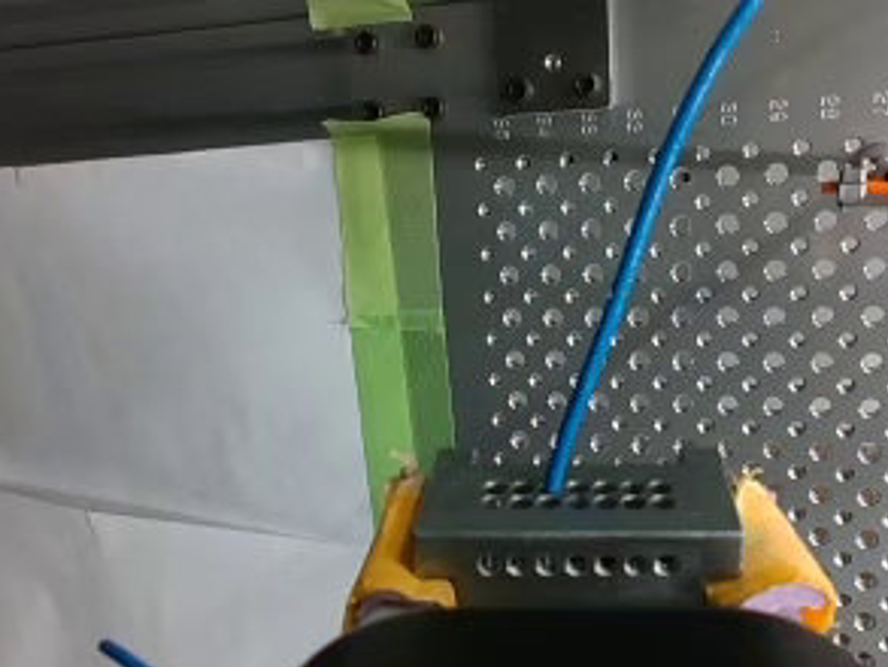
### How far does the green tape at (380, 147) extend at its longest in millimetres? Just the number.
161

